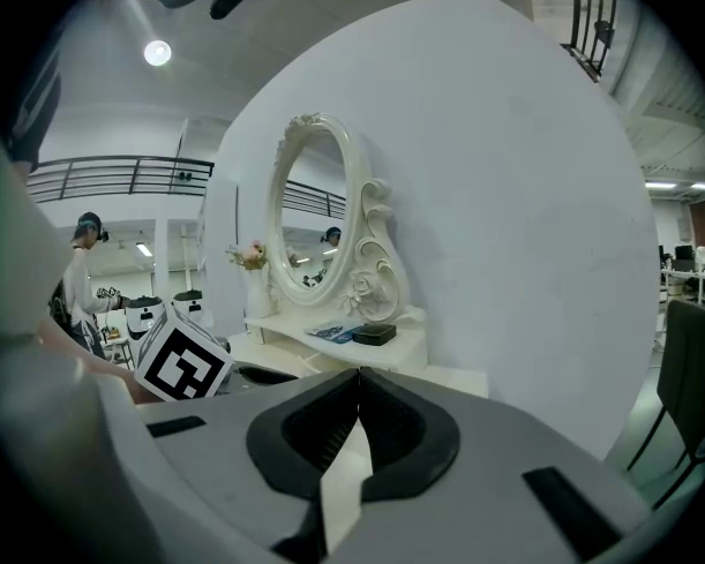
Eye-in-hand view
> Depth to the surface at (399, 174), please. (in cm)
37
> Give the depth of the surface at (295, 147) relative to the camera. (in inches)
23
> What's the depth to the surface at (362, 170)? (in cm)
37
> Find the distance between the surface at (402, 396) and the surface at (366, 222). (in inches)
14
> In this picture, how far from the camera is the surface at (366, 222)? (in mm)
379
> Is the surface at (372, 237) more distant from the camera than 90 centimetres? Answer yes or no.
no
